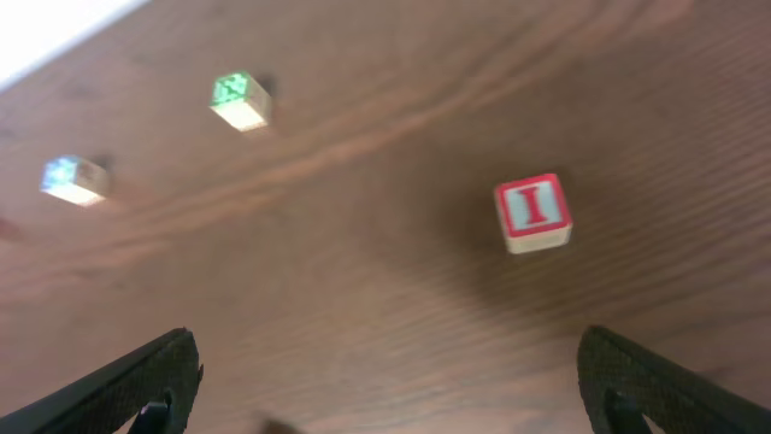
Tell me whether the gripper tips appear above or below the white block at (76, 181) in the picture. below
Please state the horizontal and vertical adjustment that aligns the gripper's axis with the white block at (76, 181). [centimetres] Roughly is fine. 27 cm left and 4 cm down
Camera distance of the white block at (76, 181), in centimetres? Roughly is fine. 34 cm
